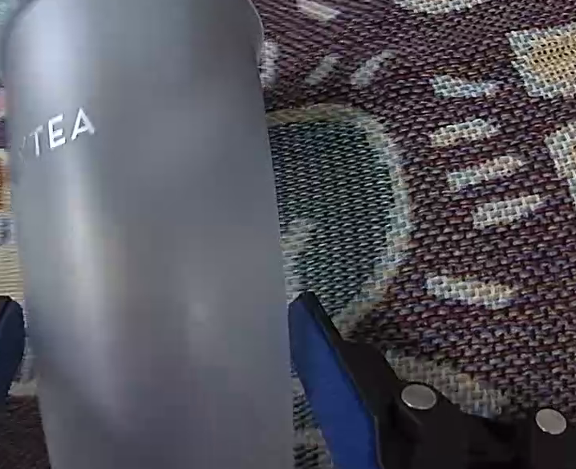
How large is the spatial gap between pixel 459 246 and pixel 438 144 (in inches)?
1.22

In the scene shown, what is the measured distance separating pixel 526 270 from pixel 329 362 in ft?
0.197

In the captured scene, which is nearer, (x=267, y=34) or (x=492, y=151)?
(x=492, y=151)

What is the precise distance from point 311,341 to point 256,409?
1.9 centimetres

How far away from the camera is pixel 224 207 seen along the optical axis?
0.339 ft

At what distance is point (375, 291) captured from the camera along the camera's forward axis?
0.446 feet

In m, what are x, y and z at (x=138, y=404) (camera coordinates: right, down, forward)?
(-0.028, 0.035, 0.092)

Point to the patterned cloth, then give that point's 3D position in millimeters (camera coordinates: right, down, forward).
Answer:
(553,264), at (70, 10, 115)

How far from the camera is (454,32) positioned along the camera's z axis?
0.478 ft

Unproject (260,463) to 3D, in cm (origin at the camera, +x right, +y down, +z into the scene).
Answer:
(-0.3, 5.1, 10.2)

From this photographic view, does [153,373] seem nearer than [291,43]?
Yes

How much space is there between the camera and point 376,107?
0.152 metres

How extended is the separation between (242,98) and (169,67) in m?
0.020

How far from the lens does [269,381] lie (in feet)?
0.349

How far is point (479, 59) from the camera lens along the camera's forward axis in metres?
0.139

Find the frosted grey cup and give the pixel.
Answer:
(144, 264)

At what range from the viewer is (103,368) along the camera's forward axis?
0.093 metres

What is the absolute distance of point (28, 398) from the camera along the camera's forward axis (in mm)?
179
